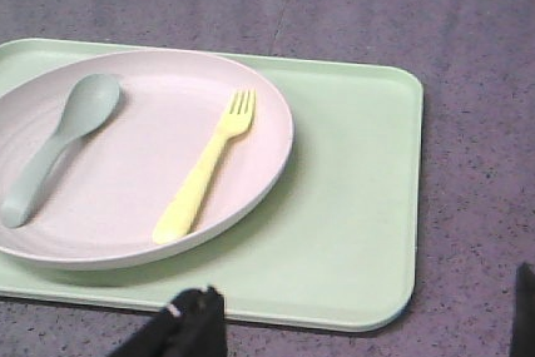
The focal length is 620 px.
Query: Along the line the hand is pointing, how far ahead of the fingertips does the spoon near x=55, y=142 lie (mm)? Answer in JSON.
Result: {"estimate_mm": 327}
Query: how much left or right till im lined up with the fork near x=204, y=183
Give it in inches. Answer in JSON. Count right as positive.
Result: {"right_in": -4.2}
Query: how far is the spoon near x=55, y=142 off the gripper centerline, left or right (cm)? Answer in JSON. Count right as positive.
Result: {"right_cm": -22.1}
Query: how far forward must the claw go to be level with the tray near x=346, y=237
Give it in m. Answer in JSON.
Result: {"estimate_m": 0.255}
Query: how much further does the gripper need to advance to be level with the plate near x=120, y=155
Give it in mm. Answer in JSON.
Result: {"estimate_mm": 326}
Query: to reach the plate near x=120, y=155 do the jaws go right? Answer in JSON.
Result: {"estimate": false}
